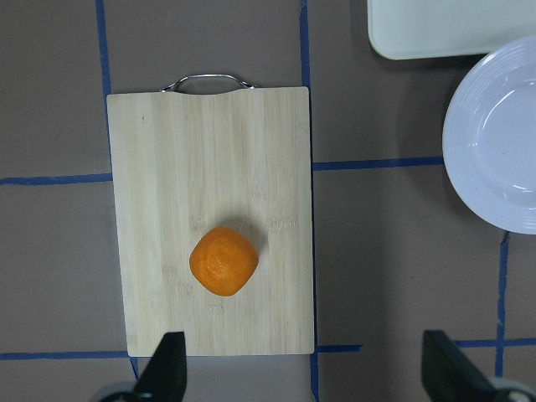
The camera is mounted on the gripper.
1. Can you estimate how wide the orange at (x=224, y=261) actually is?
around 6.7 cm
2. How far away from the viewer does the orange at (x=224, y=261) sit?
around 41.7 cm
